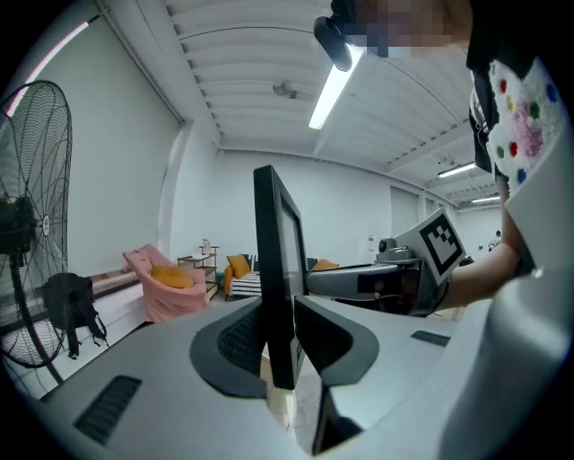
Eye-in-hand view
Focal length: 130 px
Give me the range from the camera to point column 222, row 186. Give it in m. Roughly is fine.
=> 2.5 m
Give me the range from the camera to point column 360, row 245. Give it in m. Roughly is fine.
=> 2.7 m
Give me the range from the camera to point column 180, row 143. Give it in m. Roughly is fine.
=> 1.4 m
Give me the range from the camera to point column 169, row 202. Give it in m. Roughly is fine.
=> 1.4 m
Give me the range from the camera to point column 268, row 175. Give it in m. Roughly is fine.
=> 0.1 m
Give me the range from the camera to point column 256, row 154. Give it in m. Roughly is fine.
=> 2.6 m
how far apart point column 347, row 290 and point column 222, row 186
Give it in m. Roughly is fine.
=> 2.8 m
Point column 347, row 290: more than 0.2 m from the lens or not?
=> nope
